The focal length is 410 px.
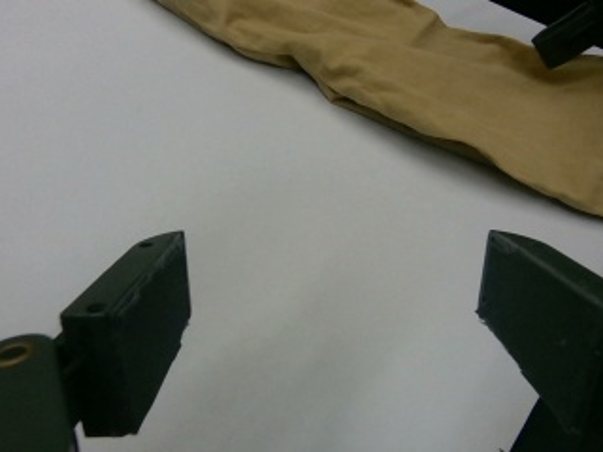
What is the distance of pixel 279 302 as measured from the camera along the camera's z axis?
190 millimetres

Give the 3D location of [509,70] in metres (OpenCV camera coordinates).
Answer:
(0.167, -0.125, 0.325)

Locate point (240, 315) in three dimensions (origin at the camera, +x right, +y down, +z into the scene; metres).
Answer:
(-0.027, 0.040, 0.183)

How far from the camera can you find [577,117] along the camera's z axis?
0.296 m

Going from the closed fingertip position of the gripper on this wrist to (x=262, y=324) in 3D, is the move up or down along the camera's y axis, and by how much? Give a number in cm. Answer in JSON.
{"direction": "down", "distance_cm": 3.6}

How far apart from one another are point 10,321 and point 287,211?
0.440 ft

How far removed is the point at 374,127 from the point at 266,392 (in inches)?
7.52

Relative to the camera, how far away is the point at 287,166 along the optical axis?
0.807 ft

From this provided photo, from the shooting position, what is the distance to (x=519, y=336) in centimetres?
8.7

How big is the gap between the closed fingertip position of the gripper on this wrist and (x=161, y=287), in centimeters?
4.9

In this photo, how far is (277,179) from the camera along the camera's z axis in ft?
0.782

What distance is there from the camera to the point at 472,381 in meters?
0.179

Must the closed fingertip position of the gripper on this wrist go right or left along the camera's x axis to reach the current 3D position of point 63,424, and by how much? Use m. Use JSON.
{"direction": "left", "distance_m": 0.040}

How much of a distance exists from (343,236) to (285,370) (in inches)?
3.10

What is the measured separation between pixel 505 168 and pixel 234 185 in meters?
0.167

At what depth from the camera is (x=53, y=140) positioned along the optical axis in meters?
0.233

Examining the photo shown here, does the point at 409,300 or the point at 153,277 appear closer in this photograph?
the point at 153,277

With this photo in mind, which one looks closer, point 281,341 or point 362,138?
point 281,341

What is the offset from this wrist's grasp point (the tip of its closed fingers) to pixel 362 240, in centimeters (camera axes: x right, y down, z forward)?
(2.3, 0.0, 10.6)

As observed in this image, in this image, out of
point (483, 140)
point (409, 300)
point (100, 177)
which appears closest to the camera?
point (409, 300)

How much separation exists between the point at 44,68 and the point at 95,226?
145 mm

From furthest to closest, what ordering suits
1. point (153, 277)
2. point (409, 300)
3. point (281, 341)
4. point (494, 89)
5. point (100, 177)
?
point (494, 89) > point (100, 177) > point (409, 300) > point (281, 341) > point (153, 277)

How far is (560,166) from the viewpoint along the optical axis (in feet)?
0.864

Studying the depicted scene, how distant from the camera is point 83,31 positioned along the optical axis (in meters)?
0.306

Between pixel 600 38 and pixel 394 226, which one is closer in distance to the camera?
pixel 394 226

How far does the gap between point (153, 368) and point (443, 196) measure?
210 millimetres

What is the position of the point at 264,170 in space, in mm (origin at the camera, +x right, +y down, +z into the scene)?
(-22, -33, 242)
